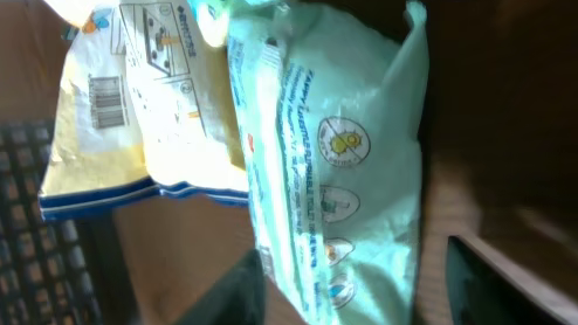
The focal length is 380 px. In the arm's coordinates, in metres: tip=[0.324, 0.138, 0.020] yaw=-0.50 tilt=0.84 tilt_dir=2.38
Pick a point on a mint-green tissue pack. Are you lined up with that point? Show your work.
Mint-green tissue pack: pixel (329, 81)
Where the gripper would land if lowered vertically: (366, 262)
Offset right in the picture ≈ 0.000 m
Offset up in the picture ≈ 0.048 m
Picture right, in the arm's axes = (cos(yaw), sin(yaw)) = (cos(-0.50), sin(-0.50)) = (0.878, -0.479)
Picture up, in the arm's axes = (-sin(yaw), cos(yaw)) = (0.479, 0.878)
Move = offset right * picture right + offset up * picture up = 0.000 * (0.878, -0.479) + 0.048 * (0.479, 0.878) = (0.023, 0.042) m
New position = tip + move = (0.324, 0.138) + (0.023, 0.042) = (0.347, 0.180) m
Distance to move = sqrt(0.023^2 + 0.042^2) = 0.048 m
Lined up (within 0.02 m)? 0.048 >= 0.02, so no
